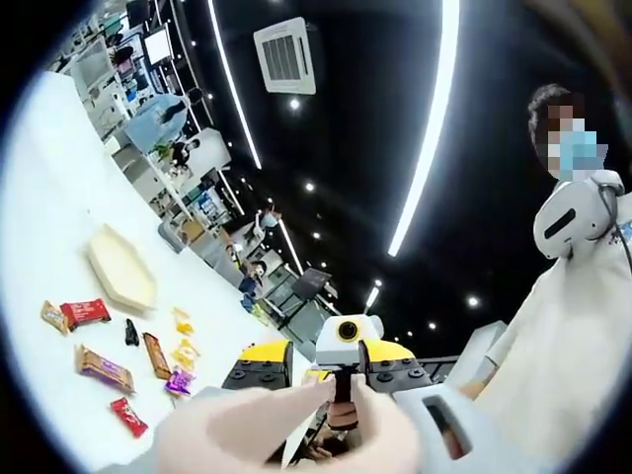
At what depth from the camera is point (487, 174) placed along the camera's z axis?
4.504 ft

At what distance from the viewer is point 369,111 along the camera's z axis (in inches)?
70.62

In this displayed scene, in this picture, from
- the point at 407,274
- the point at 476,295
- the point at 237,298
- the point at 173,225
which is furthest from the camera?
the point at 407,274

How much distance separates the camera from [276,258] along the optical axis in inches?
216.37

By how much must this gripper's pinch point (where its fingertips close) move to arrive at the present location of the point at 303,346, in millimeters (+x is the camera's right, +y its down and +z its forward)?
(-495, 2609, 4803)

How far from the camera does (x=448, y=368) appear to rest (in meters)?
3.185

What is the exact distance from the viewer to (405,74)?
123.7 cm

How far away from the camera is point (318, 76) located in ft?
5.887

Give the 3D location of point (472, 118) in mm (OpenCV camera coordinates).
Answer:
(1214, -1016, 1132)

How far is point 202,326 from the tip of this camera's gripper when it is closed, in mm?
559

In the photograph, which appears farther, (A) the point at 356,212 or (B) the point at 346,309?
(B) the point at 346,309

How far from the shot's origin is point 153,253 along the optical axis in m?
0.528

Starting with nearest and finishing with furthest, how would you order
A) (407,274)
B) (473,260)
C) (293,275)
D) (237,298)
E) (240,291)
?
(237,298), (240,291), (473,260), (407,274), (293,275)

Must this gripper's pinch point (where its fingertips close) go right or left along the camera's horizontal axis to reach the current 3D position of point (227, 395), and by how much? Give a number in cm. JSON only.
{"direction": "left", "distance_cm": 2.9}

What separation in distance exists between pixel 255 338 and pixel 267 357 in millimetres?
998

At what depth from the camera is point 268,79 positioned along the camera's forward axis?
1.962 m

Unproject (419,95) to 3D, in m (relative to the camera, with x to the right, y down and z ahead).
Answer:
(0.828, -1.273, 1.319)

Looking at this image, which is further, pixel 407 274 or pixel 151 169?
pixel 407 274

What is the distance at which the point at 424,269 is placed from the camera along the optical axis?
9.632 feet

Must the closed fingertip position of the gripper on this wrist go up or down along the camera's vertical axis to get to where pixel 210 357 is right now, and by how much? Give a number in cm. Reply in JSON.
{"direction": "down", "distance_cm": 22.8}

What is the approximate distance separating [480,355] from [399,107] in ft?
9.704

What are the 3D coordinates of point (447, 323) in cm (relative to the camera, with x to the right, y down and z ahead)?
(241.3, 154.8, 329.5)

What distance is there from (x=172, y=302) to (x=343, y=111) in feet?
7.734

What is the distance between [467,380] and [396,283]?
7.669 ft

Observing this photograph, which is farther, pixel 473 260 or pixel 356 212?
pixel 356 212

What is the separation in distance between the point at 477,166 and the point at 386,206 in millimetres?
1405

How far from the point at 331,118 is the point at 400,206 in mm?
1409
